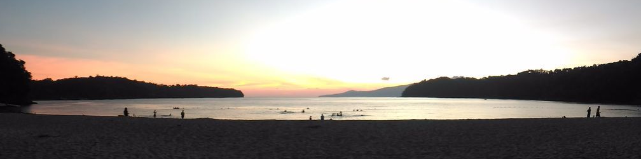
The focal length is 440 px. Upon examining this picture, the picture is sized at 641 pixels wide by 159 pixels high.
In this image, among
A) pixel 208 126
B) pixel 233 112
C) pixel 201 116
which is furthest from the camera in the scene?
pixel 233 112

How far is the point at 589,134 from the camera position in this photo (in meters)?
18.7

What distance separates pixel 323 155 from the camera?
13.4 m

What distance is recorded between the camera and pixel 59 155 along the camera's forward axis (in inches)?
472

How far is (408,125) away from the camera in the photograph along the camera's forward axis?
23.5m

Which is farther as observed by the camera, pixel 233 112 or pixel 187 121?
pixel 233 112

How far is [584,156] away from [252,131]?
13.3 meters

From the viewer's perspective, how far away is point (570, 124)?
2442 cm

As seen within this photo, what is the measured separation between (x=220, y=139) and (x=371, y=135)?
250 inches

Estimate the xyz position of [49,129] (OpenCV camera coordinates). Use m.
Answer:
(-12.66, 2.34, 20.63)

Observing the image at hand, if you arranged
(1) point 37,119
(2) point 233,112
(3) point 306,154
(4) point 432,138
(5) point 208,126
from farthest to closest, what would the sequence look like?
1. (2) point 233,112
2. (1) point 37,119
3. (5) point 208,126
4. (4) point 432,138
5. (3) point 306,154

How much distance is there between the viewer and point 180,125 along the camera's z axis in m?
22.6

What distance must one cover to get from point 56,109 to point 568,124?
83741mm

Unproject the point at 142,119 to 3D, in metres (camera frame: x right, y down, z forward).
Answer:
(-11.08, 2.49, 27.49)

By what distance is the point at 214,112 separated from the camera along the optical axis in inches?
2862

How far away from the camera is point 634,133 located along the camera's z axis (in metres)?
18.8

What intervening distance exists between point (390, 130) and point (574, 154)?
9.79 metres

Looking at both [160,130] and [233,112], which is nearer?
[160,130]

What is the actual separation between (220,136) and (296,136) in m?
3.17

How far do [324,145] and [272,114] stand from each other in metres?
54.9

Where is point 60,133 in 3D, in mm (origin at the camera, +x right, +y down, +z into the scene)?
(-10758, 2253, 18249)

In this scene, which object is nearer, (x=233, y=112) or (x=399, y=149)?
(x=399, y=149)

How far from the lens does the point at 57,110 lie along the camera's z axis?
7751cm
